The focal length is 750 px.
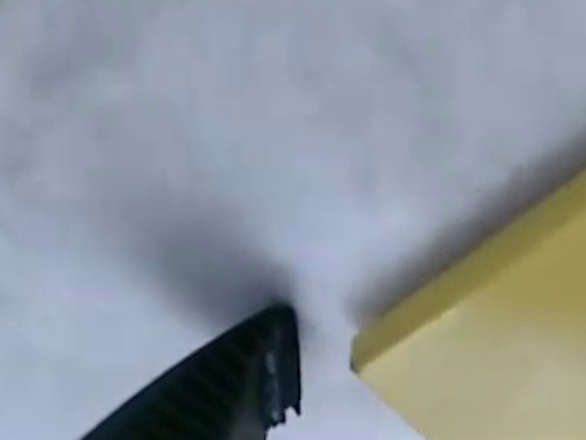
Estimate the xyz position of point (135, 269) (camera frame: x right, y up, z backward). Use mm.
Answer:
(-27, -8, -129)

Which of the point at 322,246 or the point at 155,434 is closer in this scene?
the point at 155,434

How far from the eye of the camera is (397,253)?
0.400 ft

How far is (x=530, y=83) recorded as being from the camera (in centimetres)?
10.7

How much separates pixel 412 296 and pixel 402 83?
0.036m

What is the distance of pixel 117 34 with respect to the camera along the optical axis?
4.39 inches

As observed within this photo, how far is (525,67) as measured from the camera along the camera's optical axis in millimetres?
106

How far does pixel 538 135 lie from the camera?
11.0 centimetres

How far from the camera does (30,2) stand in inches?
4.37

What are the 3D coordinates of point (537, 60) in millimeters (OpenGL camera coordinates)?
(35, 23, -106)

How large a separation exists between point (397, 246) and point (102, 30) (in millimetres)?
56

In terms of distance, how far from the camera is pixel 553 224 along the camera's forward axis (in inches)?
4.37

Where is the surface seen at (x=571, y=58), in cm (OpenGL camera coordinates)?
(4.0, 2.3, -10.5)

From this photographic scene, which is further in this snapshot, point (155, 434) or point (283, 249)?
point (283, 249)

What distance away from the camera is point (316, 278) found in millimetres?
126

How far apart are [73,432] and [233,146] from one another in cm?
6.8

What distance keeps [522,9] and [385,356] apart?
2.28 inches

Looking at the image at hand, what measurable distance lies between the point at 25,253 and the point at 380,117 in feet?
0.211

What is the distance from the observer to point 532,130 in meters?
0.110

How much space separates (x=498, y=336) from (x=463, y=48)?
0.152 ft
